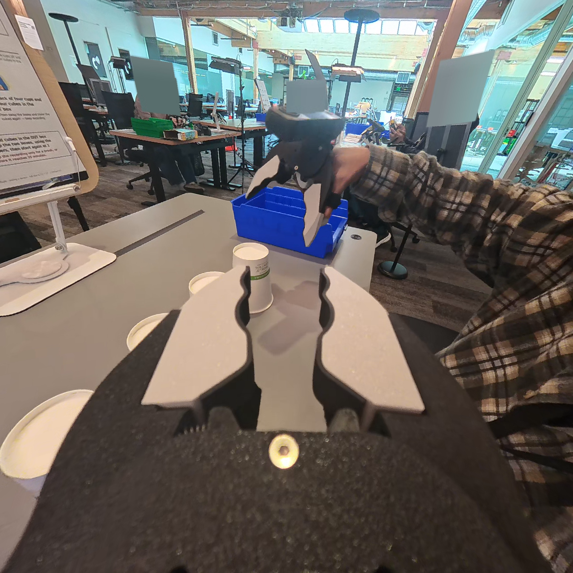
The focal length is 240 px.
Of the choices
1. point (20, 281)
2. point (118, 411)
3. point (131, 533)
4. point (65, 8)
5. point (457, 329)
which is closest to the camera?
point (131, 533)

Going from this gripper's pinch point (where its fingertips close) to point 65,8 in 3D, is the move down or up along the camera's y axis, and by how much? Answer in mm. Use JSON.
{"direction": "up", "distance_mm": 5435}

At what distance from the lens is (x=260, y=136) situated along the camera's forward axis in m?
3.72

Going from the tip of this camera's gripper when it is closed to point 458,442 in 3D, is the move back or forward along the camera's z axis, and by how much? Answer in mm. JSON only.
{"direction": "back", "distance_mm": 88}

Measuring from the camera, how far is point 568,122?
8.281ft

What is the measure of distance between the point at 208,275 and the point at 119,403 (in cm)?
31.8

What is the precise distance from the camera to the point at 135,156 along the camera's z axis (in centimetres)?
275.6

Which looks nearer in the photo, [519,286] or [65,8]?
[519,286]

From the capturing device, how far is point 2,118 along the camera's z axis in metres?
0.38

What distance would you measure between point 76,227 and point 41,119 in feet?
7.71

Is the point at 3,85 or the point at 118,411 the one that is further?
the point at 3,85

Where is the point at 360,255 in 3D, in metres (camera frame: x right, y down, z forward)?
(0.209, -0.087, 0.675)

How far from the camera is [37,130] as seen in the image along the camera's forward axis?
1.364 feet

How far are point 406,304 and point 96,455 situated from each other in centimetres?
187.9

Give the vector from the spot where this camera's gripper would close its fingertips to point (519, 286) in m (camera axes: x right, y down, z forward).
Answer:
(0.341, 0.009, 0.208)

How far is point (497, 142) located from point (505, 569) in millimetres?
5454

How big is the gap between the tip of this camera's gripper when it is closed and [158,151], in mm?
3071

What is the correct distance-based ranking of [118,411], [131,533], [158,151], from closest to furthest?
[131,533] < [118,411] < [158,151]

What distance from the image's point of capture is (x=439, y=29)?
15.579 ft

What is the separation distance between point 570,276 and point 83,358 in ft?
2.20

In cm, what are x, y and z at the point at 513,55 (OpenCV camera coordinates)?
(360.9, -367.6, 382.8)

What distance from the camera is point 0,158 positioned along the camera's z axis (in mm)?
377

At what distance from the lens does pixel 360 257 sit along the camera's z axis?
0.67 m

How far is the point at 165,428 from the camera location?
0.06m

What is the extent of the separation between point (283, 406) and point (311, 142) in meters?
0.36

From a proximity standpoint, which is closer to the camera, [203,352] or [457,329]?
[203,352]

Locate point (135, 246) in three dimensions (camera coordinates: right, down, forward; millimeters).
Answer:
(-386, -104, 616)
